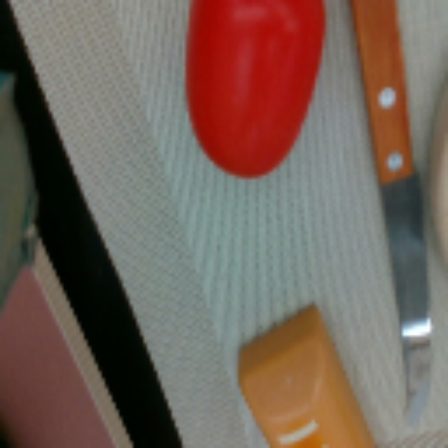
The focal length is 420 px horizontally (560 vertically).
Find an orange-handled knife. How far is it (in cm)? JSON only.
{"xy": [390, 106], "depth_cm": 18.1}
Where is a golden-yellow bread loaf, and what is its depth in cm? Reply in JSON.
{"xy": [306, 386], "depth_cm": 21.5}
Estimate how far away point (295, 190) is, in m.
0.204
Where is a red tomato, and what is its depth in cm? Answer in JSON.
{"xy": [253, 78], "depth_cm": 15.3}
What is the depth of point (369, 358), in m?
0.238
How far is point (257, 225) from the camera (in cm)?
20.8
